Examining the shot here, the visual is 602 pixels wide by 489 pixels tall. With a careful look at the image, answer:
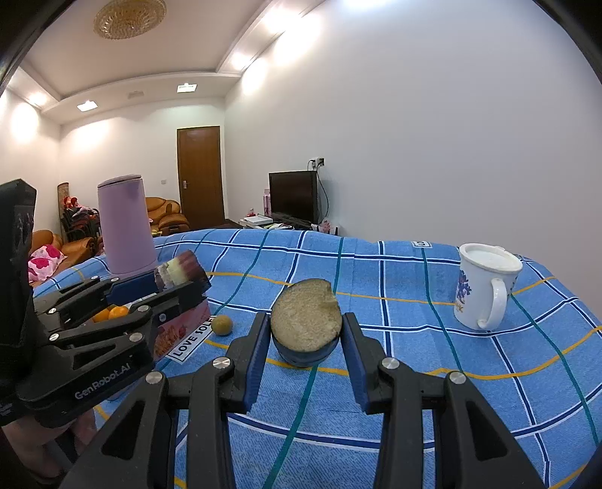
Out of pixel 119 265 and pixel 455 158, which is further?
pixel 455 158

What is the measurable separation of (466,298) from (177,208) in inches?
161.19

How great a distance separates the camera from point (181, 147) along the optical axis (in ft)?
11.67

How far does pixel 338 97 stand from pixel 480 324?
184.3 centimetres

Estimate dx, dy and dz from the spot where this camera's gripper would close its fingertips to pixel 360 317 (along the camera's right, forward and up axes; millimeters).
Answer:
(73, 163, -40)

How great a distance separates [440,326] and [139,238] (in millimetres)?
594

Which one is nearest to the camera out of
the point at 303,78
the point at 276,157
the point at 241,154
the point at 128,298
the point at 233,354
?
the point at 233,354

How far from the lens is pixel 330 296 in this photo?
113 mm

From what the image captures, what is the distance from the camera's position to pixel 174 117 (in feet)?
10.76

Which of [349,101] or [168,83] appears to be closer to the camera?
[349,101]

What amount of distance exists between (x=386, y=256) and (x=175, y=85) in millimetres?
4426

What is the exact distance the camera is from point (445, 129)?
0.93 metres

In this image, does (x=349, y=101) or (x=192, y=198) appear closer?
(x=349, y=101)

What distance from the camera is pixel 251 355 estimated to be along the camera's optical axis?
83 mm

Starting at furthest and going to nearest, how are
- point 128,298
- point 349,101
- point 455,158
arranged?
1. point 349,101
2. point 455,158
3. point 128,298

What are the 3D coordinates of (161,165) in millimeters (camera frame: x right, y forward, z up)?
(-2653, 3443, 1736)

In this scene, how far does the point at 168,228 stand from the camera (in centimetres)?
308.3

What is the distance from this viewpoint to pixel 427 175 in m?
1.12

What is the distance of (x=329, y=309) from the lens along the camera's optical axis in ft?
0.36

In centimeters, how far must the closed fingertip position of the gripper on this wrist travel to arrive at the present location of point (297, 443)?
10.3

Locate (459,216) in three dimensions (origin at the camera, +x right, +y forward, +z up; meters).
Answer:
(0.830, 1.018, 0.226)

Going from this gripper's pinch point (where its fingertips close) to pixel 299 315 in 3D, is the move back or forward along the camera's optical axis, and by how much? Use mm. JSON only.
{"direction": "back", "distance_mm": 19}

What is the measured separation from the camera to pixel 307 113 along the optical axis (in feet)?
6.01

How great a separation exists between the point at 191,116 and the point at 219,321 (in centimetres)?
476.0

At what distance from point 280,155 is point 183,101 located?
2.99 meters

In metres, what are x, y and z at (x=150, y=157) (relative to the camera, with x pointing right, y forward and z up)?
(-2.835, 3.274, 1.887)

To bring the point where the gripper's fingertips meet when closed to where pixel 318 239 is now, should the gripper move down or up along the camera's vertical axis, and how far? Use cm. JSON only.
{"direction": "up", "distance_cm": 7.4}
